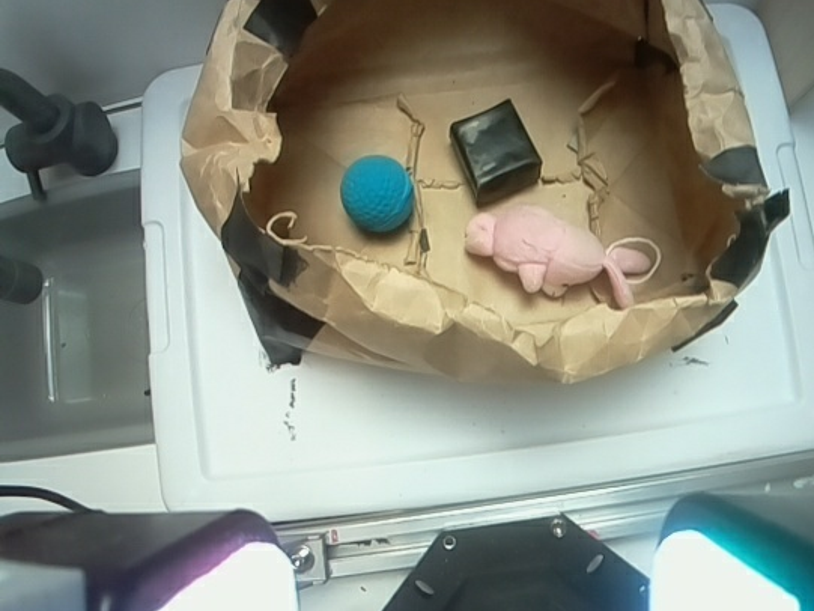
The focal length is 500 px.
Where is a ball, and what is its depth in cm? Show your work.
Location: (376, 194)
Edge pixels: (376, 155), (376, 234)
Apparent span = 234 - 155 = 79 px
Real span ≈ 4.4 cm
Depth = focal length * real span / apparent span = 500 * 4.4 / 79 = 27.8 cm
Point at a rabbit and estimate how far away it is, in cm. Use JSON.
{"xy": [542, 249], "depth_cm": 28.7}
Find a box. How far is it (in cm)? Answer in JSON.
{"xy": [497, 148], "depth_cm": 29.2}
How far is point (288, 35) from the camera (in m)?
0.224
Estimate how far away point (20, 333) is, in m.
0.345
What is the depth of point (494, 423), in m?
0.307
